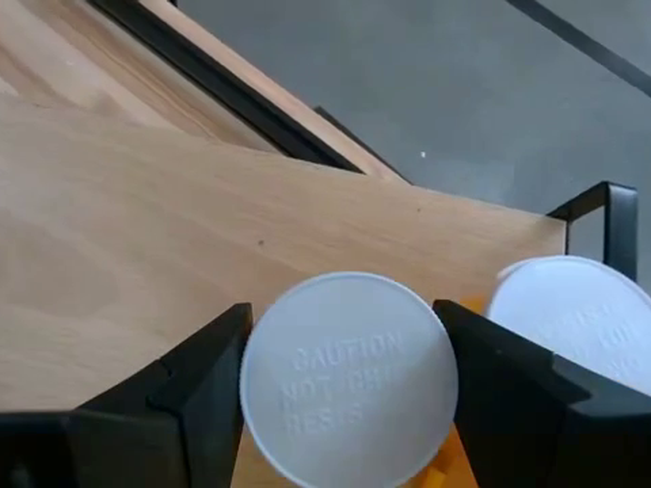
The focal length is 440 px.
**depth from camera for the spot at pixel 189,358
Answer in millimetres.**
About 72 millimetres

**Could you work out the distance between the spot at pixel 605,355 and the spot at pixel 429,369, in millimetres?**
About 37 millimetres

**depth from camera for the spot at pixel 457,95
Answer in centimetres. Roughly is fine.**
About 135 centimetres

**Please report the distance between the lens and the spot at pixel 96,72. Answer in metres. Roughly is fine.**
About 0.33 metres

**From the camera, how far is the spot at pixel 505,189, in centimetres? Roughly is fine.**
About 129 centimetres

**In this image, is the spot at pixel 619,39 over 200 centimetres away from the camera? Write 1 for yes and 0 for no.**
0

